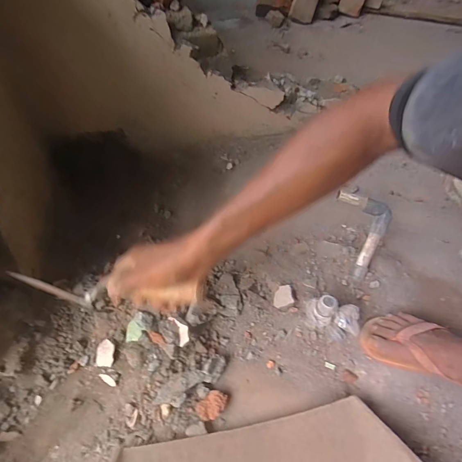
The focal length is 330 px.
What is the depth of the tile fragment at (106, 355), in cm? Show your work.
Opposite edges: (107, 339), (103, 367)
Physical span: about 4.4 cm
Span in the image = sqrt((107 - 103)^2 + (367 - 339)^2) = 28 px
Distance = focal length * physical span / span in the image = 330 * 4.4 / 28 = 51.9 cm
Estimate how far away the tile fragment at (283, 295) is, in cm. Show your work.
Opposite edges: (283, 285), (283, 308)
Physical span: about 4.1 cm
Span in the image = 308 - 285 = 23 px
Distance = focal length * physical span / span in the image = 330 * 4.1 / 23 = 58.8 cm
